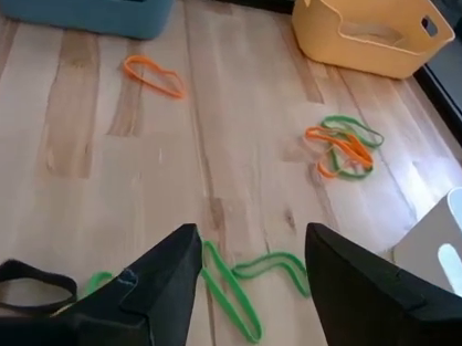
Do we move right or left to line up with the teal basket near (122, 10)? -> left
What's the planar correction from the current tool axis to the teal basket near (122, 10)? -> 4.8 inches to the left and 3.6 inches up
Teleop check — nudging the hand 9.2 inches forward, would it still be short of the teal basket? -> yes
